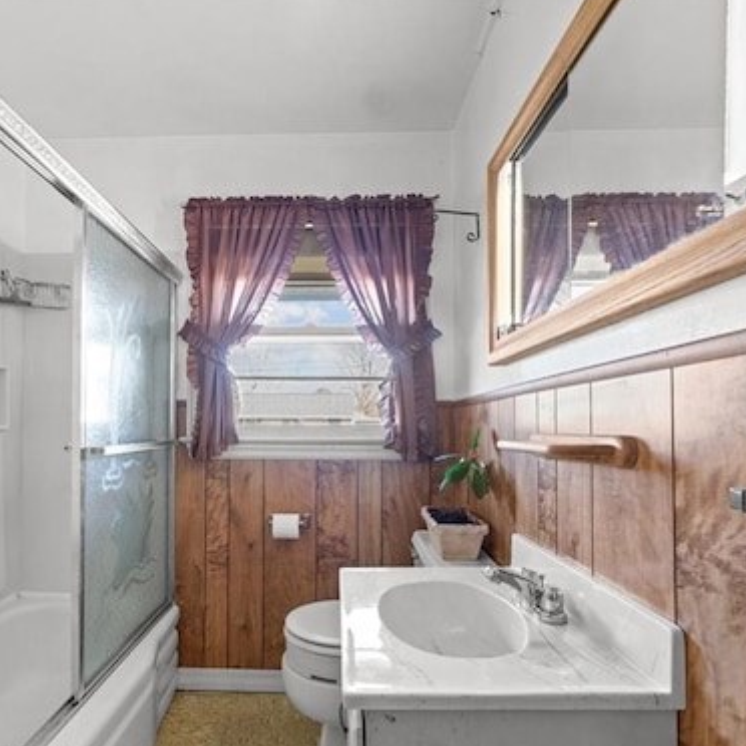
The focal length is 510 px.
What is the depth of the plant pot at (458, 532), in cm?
155.1
